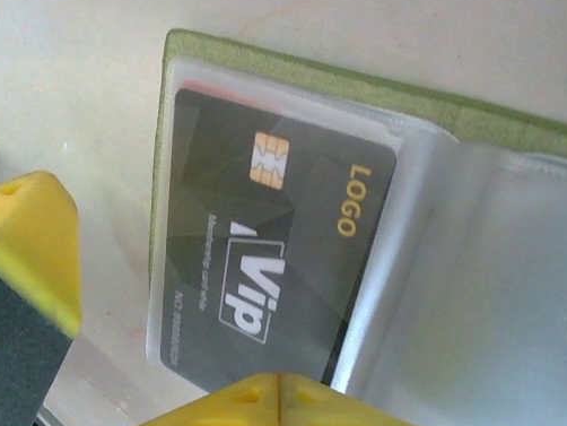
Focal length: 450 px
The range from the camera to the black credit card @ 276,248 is 4.1 inches.
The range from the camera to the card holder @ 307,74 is 4.0 inches.
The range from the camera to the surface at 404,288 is 3.8 inches.
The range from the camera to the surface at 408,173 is 3.3 inches.
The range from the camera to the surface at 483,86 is 3.4 inches.
